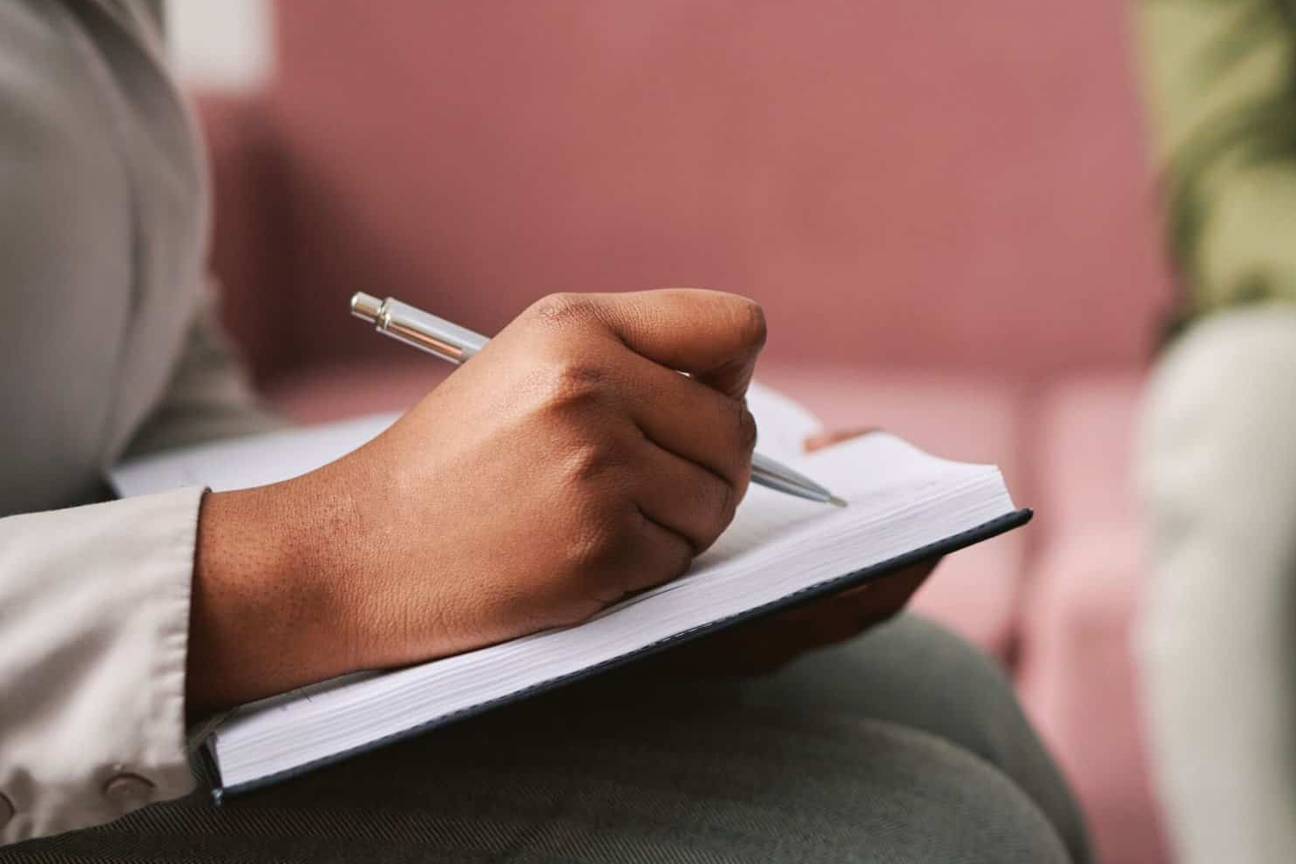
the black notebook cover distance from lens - 41cm.
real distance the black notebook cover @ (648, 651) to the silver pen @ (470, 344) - 9cm.
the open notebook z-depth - 42cm.
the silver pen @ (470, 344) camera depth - 45cm.
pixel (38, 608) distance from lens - 40cm.
